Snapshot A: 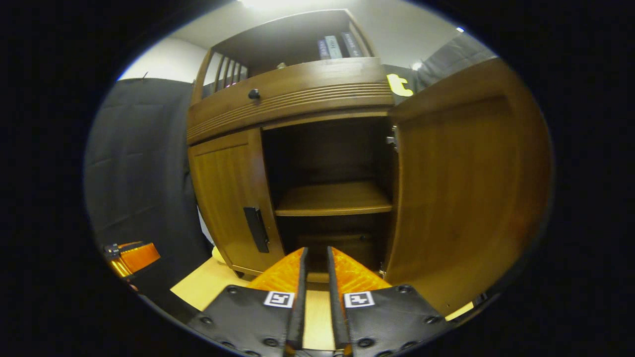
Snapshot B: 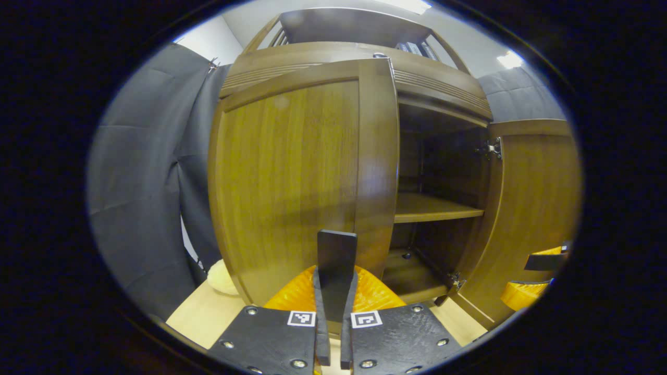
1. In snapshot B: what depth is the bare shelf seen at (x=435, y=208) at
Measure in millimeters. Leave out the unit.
307
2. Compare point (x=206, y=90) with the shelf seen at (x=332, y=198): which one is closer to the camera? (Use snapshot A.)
shelf seen at (x=332, y=198)
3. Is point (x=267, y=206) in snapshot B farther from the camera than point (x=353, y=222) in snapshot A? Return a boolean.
false
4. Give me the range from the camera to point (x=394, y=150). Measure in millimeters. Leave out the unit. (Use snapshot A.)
276
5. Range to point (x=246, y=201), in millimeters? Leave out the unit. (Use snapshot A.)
361
